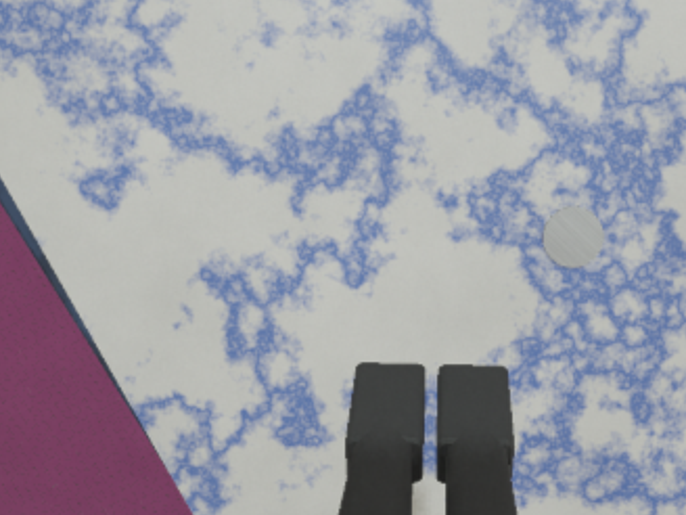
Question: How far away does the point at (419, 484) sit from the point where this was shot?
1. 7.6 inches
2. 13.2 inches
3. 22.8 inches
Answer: 2

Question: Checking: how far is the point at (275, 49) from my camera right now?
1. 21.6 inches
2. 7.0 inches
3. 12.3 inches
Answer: 3

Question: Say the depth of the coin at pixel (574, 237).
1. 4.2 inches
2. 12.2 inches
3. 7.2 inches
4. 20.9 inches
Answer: 2

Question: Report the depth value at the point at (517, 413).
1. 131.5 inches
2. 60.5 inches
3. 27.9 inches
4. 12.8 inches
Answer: 4

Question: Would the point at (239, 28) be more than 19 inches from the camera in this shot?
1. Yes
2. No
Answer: 2

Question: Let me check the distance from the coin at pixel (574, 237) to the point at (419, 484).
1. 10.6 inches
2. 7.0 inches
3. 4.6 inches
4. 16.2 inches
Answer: 3

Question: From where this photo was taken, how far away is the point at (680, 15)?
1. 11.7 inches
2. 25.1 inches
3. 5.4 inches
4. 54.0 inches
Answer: 1

